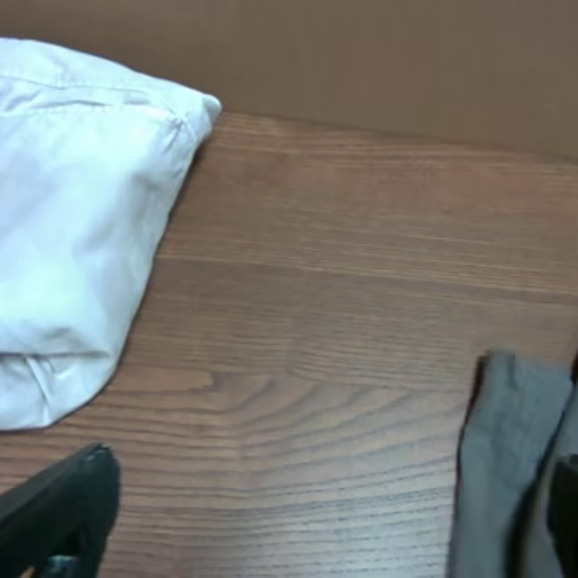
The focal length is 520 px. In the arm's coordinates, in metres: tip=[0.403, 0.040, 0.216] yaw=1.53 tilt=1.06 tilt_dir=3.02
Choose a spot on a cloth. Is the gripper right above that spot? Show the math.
Cloth: at (20, 145)
Spot straight below the gripper: below the image
Gap right in the image ≈ -0.179 m
Gap up in the image ≈ 0.231 m
Image right, in the arm's axes = (cos(yaw), sin(yaw)) = (cos(1.53), sin(1.53)) = (0.041, 0.999)
Image up, in the arm's axes = (-sin(yaw), cos(yaw)) = (-0.999, 0.041)
Move = gap right × image right + gap up × image up = -0.179 × (0.041, 0.999) + 0.231 × (-0.999, 0.041) = (-0.238, -0.169) m
Goal = tip + move = (0.403, 0.040) + (-0.238, -0.169) = (0.165, -0.129) m
Length of the move = √((-0.238)² + (-0.169)²) = 0.292 m
Lined up (within 0.02 m)? 0.292 ≥ 0.02, so no
